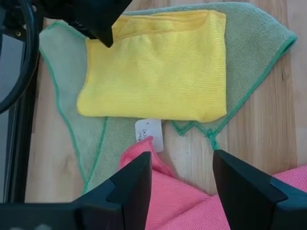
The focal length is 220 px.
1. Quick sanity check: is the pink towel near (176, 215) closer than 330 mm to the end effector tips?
yep
